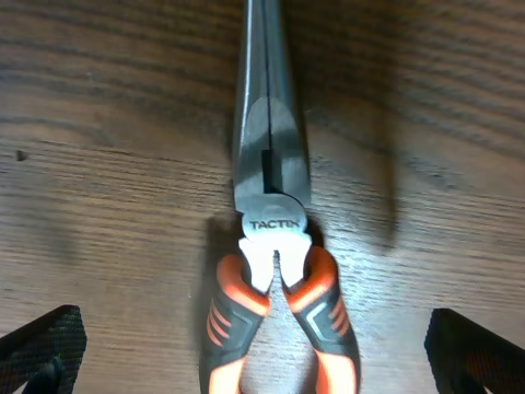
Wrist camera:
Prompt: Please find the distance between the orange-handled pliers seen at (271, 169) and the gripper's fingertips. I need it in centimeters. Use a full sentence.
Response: The distance separating the orange-handled pliers seen at (271, 169) from the fingertips is 4.3 cm.

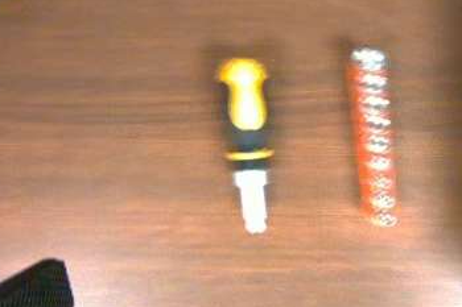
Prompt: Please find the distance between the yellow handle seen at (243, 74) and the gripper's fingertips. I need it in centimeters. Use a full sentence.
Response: The distance separating the yellow handle seen at (243, 74) from the fingertips is 19.7 cm.

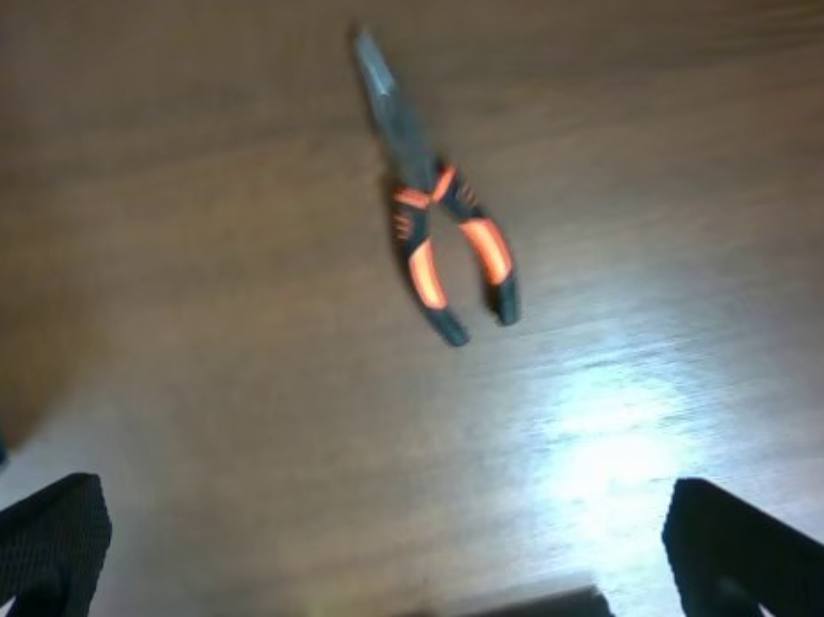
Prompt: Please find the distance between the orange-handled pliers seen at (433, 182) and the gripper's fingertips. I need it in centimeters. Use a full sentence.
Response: The distance separating the orange-handled pliers seen at (433, 182) from the fingertips is 22.1 cm.

